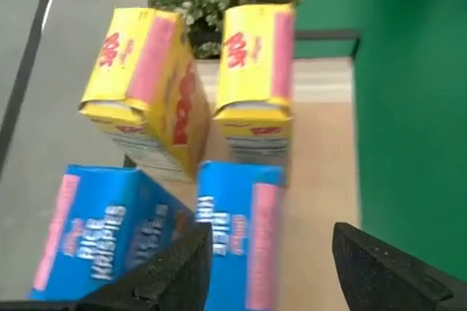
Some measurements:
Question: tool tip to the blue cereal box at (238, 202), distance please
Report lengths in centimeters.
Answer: Approximately 3.6 centimeters.

